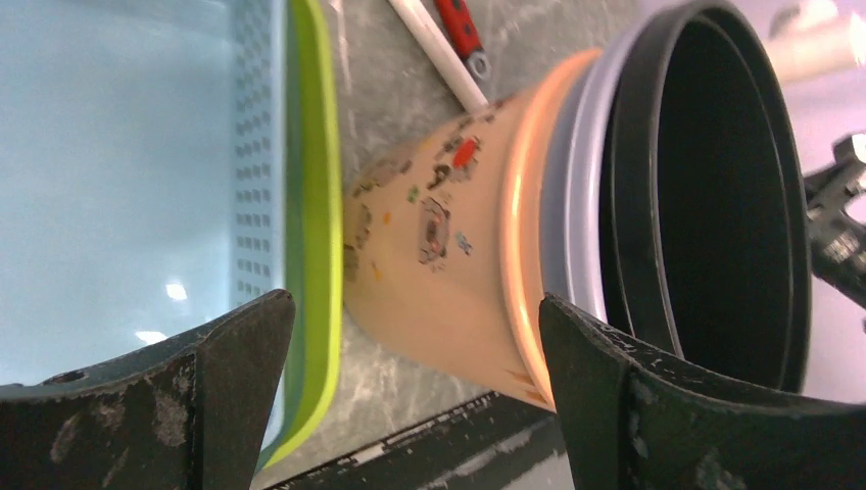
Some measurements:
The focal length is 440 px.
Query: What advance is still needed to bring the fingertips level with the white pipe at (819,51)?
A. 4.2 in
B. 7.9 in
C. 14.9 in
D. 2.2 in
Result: B
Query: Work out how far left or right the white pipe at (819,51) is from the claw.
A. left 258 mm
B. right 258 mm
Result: B
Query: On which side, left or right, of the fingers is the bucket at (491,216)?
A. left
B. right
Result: B
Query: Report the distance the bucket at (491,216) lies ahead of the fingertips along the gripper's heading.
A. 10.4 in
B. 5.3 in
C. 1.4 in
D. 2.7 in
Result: D
